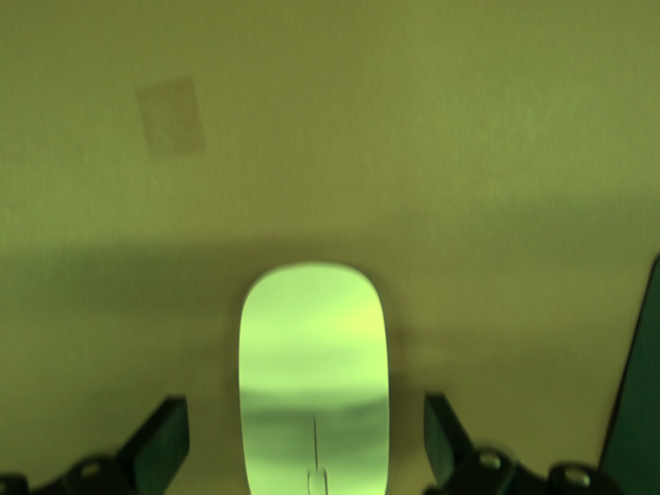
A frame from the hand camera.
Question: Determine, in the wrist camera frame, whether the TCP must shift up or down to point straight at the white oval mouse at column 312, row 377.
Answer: Up.

